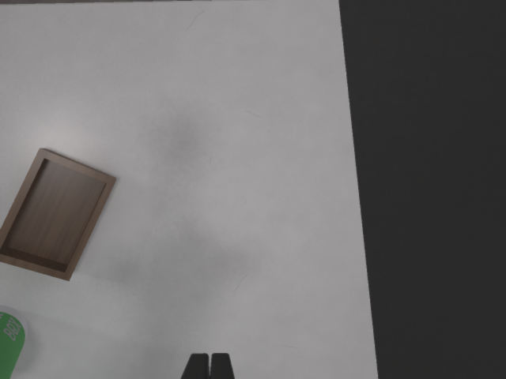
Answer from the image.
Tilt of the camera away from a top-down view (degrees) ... 23 deg
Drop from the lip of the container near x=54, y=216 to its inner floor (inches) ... 1.0 inches
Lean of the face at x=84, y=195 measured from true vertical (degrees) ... 90 deg
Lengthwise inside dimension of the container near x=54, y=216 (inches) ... 3.8 inches
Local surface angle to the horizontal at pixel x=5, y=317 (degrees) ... 90 deg
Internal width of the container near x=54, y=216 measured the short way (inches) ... 2.3 inches
